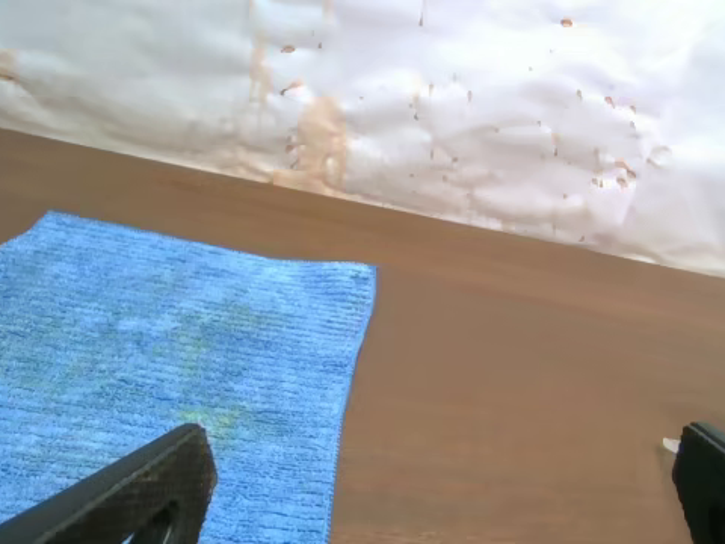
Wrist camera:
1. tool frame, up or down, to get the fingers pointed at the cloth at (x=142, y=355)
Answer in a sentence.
The gripper should go down.
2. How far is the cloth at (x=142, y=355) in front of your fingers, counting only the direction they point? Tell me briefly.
Around 17.8 cm forward.
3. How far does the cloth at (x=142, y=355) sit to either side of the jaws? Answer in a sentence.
It comes to 20.2 cm left.
